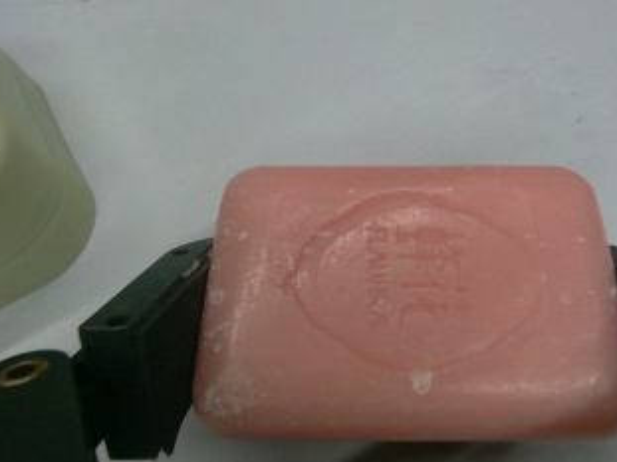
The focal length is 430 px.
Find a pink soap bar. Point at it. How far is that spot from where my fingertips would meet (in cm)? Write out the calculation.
Where the fingertips would meet: at (394, 266), depth ≈ 11.4 cm
Pink soap bar: at (413, 320), depth ≈ 7.0 cm
Ahead = object depth - fingertip depth = 7.0 - 11.4 = -4.4 cm
Right of the fingertips ≈ 0.0 cm
Down from the fingertips ≈ 0.6 cm
Total distance = √(ahead² + right² + down²) = √((-4.4)² + 0.0² + 0.6²) = 4.4 cm
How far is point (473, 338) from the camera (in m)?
0.07
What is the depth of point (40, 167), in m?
0.10
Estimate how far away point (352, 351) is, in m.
0.07
